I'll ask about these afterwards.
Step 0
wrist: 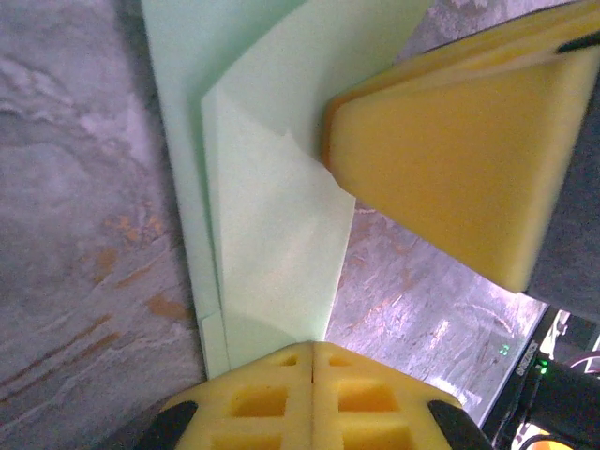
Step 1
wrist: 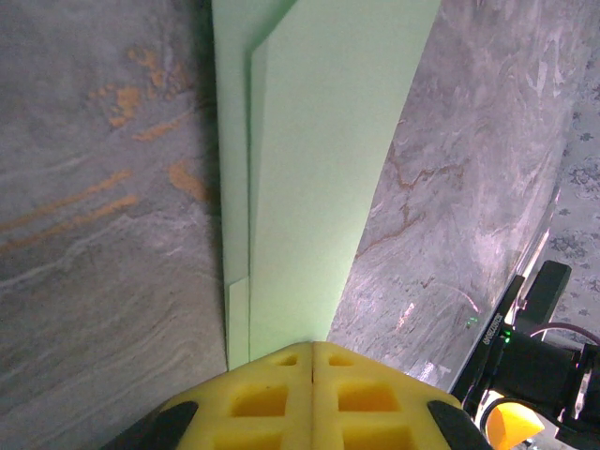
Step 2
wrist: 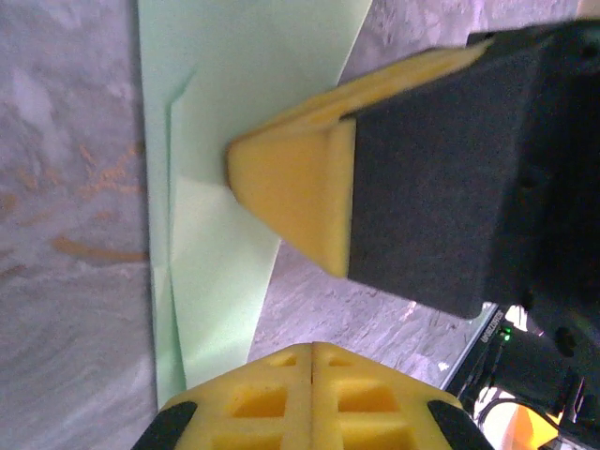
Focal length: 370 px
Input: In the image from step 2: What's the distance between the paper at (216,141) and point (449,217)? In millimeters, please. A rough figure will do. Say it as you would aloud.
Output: sixty millimetres
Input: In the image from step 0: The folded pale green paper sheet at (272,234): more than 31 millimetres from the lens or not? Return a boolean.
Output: true
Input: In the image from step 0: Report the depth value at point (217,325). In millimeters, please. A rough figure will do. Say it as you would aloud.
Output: seventy millimetres
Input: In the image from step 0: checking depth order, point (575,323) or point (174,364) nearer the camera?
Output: point (174,364)
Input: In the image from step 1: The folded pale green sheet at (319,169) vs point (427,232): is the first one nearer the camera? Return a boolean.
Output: true
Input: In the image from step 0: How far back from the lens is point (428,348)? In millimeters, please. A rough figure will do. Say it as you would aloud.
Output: one hundred fifty-eight millimetres
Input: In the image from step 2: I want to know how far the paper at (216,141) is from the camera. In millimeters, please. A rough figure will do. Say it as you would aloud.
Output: ninety-five millimetres
